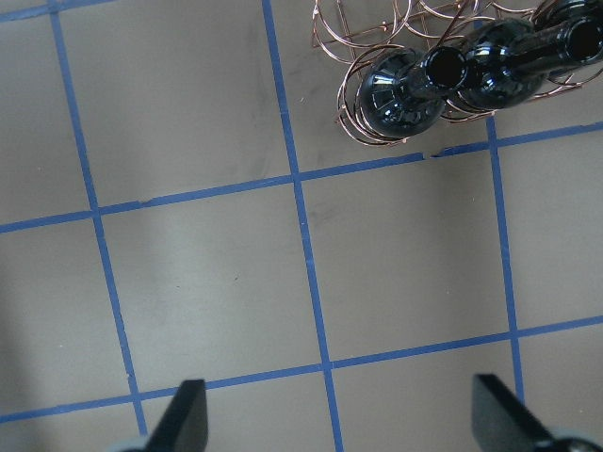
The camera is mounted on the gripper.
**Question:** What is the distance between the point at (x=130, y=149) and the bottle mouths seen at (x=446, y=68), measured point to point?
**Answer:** 38.6 centimetres.

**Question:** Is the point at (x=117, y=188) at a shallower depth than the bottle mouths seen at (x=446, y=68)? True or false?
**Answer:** False.

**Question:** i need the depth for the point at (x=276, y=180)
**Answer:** 52.0 centimetres.

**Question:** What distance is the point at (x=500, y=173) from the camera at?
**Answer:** 52.2 centimetres.

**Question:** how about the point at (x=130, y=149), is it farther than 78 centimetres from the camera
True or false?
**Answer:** False.

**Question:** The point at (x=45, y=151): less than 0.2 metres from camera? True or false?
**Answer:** False.

